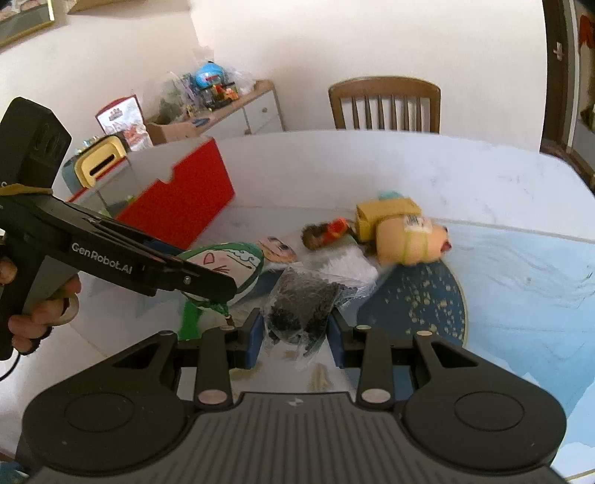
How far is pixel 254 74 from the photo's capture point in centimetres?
112.6

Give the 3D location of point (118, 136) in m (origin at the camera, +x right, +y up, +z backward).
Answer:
(-0.523, 0.334, -0.669)

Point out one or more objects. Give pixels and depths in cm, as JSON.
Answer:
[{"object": "red storage box", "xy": [179, 197], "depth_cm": 34.4}, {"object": "blue-and-white printed mat", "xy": [521, 283], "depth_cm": 21.0}, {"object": "yellow cardboard box", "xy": [383, 212], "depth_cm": 27.9}, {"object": "tan round plush toy", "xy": [409, 238], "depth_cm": 24.0}]

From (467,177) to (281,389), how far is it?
386mm

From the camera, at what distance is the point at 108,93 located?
2.363 feet

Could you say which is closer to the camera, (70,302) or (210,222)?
(70,302)

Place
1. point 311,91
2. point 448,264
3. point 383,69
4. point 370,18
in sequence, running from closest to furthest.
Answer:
1. point 448,264
2. point 370,18
3. point 383,69
4. point 311,91

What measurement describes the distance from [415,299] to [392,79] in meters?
0.947

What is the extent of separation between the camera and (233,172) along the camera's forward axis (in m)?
0.530

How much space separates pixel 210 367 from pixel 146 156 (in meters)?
0.529

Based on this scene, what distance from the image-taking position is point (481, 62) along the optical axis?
71.8 centimetres

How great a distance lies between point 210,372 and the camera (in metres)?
0.065

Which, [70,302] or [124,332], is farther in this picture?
[124,332]

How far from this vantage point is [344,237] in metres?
0.286

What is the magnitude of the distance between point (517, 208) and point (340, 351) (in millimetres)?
359

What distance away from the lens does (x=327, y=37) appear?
90.1 cm

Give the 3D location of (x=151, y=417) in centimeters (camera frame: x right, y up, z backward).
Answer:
(-2.9, -3.5, -4.4)

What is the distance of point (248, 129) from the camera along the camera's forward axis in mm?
1010
